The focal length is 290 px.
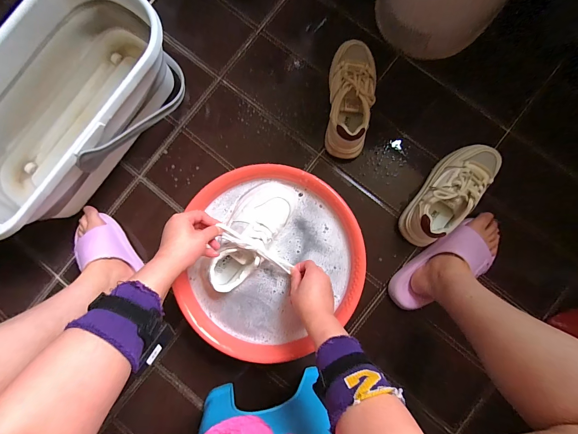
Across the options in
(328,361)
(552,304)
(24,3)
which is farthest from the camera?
(552,304)

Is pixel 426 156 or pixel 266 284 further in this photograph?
pixel 426 156

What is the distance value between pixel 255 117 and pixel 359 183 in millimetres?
289

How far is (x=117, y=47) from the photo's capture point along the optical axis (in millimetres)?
656

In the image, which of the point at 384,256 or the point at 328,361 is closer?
the point at 328,361

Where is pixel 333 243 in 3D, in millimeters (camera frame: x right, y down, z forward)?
(87, 52, 577)

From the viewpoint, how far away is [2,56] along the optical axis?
54.1cm

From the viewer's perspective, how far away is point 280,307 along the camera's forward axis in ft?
1.885

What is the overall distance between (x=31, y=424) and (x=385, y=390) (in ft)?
1.079

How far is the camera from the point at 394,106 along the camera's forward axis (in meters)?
0.690

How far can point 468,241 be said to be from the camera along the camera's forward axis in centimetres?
58.8

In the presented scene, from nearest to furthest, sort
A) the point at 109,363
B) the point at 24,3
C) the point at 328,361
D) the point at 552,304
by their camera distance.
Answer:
the point at 109,363
the point at 328,361
the point at 24,3
the point at 552,304

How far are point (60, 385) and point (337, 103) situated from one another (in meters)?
0.588

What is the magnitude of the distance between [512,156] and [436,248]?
1.293 feet

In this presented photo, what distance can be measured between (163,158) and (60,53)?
10.87 inches

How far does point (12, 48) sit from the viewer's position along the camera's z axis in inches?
21.47

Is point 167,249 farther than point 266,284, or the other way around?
point 266,284

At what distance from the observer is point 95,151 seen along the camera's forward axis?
0.541m

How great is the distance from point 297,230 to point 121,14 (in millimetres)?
580

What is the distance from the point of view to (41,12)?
54.0cm

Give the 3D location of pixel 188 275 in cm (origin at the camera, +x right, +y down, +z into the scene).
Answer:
(-19.7, 11.5, 57.6)

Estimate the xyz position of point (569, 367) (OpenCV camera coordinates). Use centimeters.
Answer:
(30.7, 16.4, 32.1)

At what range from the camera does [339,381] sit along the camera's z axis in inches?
13.96
